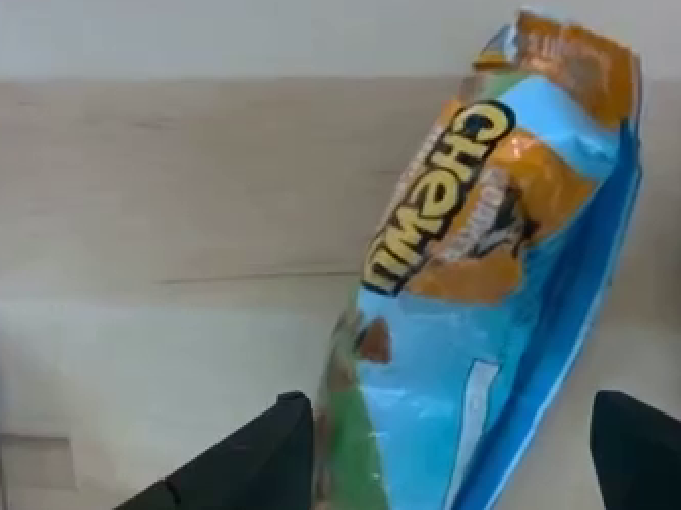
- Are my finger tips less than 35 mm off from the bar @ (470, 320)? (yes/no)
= yes
